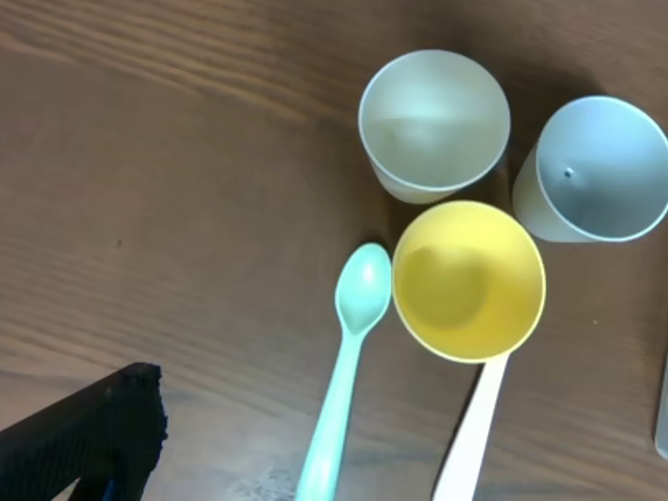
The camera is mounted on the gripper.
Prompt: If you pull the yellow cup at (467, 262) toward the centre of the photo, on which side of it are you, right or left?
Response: left

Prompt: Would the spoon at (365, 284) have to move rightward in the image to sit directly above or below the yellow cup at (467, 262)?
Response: yes

